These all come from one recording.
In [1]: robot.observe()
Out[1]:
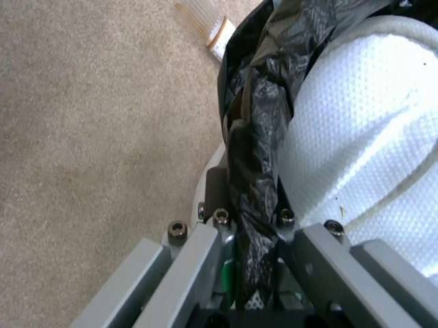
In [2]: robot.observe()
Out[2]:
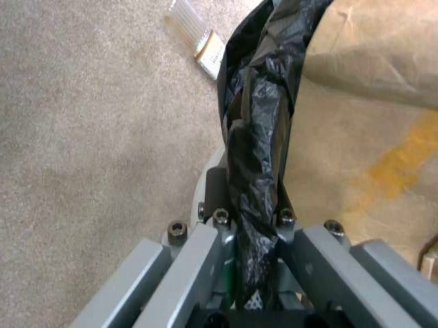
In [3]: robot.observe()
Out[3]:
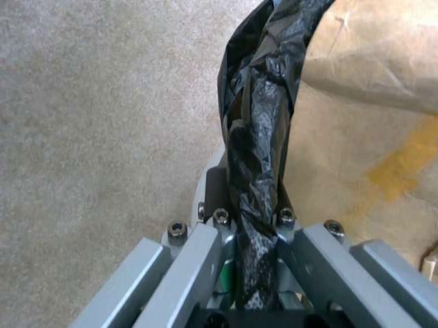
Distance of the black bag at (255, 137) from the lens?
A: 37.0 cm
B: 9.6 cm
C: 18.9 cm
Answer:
B
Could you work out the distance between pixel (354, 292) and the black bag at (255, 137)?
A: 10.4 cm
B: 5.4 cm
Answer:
B
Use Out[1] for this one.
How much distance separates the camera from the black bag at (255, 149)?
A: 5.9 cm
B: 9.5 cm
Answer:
B
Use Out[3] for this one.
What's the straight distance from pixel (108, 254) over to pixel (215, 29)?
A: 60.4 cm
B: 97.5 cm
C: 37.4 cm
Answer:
C
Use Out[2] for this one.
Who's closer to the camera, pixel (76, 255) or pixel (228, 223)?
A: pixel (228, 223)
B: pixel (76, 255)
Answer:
A
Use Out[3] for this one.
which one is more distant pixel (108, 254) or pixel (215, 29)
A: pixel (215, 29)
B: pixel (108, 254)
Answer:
A
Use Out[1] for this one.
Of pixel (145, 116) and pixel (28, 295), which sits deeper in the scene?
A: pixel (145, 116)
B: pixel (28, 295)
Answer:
A
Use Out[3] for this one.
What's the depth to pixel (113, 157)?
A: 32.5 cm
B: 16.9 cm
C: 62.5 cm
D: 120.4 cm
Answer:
A
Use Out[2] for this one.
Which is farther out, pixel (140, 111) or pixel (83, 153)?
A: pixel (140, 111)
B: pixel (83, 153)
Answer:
A
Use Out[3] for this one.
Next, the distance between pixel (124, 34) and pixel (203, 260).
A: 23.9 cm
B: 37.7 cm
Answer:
B
